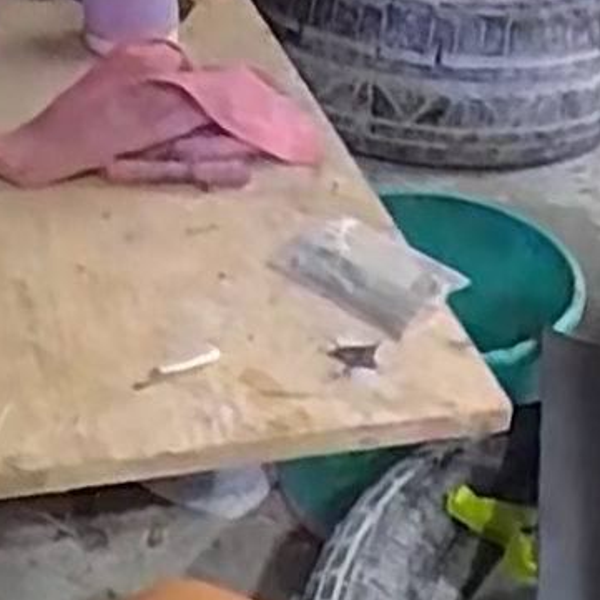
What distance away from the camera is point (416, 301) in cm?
79.7

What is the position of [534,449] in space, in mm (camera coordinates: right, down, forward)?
(178, 114, 935)

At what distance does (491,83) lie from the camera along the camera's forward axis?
1.682m

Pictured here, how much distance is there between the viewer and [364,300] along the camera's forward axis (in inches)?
31.38

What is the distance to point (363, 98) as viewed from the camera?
173.4cm

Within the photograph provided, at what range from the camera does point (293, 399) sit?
0.715m

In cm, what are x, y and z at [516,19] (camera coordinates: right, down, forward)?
(29.5, -38.4, 168.3)

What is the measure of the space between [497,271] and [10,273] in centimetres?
49.9

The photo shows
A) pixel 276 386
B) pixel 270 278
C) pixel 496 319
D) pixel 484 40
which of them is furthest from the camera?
pixel 484 40

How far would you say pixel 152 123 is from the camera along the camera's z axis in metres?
0.893

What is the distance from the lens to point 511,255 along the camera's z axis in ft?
3.712

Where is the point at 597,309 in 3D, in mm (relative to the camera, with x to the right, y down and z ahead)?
(369, 12, 1529)

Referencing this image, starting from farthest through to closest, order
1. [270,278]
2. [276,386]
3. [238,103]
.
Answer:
[238,103] > [270,278] > [276,386]

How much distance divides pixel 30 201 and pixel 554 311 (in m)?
0.471

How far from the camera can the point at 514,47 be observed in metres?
1.661

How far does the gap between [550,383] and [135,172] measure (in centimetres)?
36.5

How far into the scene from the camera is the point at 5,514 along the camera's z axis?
1142mm

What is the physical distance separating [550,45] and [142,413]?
1133 millimetres

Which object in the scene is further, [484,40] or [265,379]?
[484,40]

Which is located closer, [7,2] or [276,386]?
[276,386]

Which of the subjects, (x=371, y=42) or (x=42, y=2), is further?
(x=371, y=42)

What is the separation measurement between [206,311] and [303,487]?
386 mm

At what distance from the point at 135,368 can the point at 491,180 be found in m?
1.107
